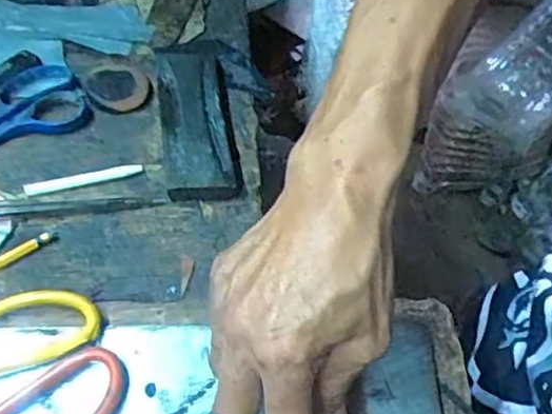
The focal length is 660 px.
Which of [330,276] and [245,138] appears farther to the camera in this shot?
[245,138]

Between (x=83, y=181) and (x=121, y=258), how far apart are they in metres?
0.075

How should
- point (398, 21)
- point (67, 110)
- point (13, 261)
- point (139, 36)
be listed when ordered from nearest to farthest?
1. point (398, 21)
2. point (13, 261)
3. point (67, 110)
4. point (139, 36)

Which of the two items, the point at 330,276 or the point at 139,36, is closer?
the point at 330,276

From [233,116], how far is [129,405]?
0.879 ft

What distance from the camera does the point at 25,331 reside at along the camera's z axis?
1.279 feet

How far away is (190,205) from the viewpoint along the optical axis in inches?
19.30

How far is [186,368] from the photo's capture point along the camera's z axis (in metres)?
0.381

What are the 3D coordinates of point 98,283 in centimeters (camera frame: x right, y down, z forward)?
(-12.0, 5.2, 44.4)

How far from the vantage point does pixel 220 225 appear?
48.3 centimetres

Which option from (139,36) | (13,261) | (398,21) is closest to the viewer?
(398,21)

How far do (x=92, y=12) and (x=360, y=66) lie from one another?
41.8 centimetres

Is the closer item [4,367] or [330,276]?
[330,276]

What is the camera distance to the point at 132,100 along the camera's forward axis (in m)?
0.546

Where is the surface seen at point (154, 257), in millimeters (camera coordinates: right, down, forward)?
(-84, 35, 457)

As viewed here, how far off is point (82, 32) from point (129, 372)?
380 millimetres

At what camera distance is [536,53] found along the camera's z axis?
151.0 cm

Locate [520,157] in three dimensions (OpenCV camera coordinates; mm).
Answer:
(577, -117, 1556)

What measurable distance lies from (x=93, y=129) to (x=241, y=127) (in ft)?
0.395

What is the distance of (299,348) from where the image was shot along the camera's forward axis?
0.938 feet

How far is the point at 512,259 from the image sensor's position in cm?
158.1

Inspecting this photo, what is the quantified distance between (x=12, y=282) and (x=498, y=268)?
1335 mm

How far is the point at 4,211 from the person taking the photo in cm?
46.5
